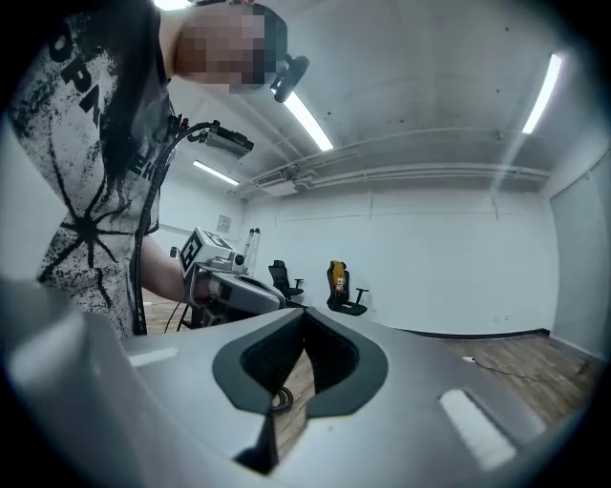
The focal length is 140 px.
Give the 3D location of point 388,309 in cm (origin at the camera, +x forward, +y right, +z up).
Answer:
(227.3, 149.1, -130.4)

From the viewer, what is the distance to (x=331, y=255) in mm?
3098

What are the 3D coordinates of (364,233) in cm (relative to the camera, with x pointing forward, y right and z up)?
(281.0, 117.4, 8.1)

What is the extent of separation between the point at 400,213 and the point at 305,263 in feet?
7.597

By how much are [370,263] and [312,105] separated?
315.0cm

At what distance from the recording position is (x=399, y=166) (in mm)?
2125

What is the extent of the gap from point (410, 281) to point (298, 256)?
2.479 m

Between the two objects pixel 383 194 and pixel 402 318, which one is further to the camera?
pixel 383 194

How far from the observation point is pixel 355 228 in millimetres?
2936

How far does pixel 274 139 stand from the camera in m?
2.752

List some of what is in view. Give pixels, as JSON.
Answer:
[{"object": "hose", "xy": [281, 396]}]

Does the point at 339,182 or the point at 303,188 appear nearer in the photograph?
the point at 339,182

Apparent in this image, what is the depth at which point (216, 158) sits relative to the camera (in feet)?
10.584

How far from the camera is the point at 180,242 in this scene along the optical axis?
144.34 inches

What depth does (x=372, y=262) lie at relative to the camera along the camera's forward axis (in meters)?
2.613

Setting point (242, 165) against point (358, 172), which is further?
point (242, 165)

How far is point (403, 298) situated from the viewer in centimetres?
217.3

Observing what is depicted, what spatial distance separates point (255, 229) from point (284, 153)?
2598 millimetres
